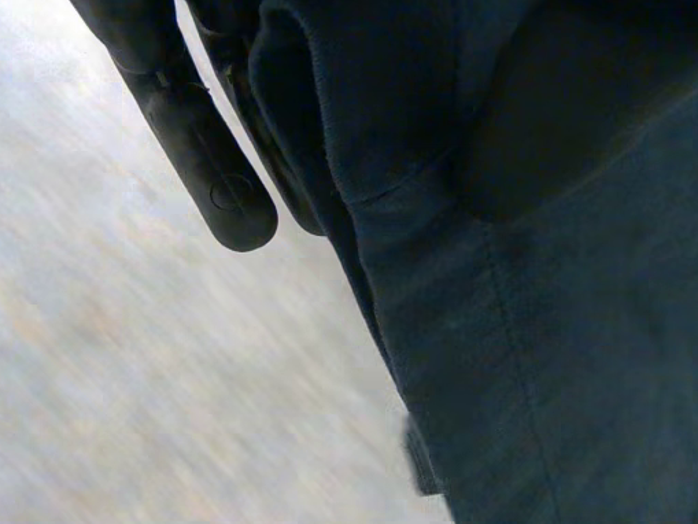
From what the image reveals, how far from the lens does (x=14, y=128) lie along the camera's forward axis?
0.587 metres

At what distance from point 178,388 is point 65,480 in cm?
12.8

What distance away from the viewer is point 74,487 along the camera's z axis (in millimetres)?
535

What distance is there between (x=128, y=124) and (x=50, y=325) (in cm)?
22.8

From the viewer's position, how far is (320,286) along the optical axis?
606mm

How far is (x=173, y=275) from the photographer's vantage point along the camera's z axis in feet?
1.917

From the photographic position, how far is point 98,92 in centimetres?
60.8

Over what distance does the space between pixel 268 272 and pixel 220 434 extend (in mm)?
173

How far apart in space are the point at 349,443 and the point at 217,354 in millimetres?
167

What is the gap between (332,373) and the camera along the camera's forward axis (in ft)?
1.933

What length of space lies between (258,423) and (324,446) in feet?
0.239

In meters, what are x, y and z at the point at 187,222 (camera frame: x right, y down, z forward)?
(-0.175, -0.043, 0.597)

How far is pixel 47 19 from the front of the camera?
0.614 m

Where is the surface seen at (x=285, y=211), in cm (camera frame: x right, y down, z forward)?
(-7.1, -5.7, 61.7)

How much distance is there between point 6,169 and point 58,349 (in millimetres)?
197

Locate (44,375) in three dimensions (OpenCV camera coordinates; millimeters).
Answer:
(-296, 110, 549)

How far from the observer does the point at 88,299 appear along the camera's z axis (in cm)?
56.7

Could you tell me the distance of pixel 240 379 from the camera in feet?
1.885
